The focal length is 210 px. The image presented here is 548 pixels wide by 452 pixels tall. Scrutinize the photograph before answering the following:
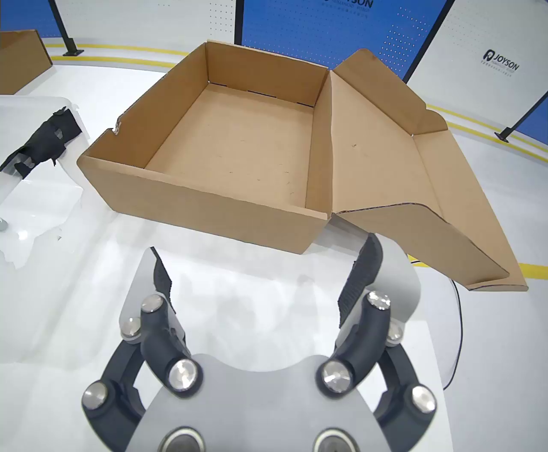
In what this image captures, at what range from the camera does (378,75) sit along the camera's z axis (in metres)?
0.32

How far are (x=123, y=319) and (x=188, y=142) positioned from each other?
0.25 m

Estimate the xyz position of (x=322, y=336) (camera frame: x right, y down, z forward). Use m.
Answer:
(0.048, 0.097, 0.182)

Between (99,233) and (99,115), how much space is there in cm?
22.8

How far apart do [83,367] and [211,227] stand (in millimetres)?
144

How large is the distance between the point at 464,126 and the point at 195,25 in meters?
2.68

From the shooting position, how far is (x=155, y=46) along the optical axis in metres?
1.63

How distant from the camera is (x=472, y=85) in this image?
1693mm

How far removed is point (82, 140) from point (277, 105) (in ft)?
1.02

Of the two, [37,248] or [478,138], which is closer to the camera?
[37,248]

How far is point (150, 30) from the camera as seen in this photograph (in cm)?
153.2

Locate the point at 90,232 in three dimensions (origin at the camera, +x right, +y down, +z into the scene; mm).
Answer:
(-179, 5, 203)

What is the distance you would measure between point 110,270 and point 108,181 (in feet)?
0.27

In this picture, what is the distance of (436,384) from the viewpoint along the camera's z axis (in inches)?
6.85

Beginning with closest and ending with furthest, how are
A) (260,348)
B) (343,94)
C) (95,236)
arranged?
(260,348)
(95,236)
(343,94)

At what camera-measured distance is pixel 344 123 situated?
256 mm

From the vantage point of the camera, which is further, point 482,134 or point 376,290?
point 482,134

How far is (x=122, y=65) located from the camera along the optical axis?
1.64 meters

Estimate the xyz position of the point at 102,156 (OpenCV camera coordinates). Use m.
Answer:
(-0.144, -0.062, 0.172)

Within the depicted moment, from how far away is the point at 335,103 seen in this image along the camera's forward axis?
26.9 centimetres

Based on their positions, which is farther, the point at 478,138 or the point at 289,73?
the point at 478,138

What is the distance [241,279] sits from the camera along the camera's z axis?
0.20 meters

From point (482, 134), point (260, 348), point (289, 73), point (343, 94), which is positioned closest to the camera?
point (260, 348)
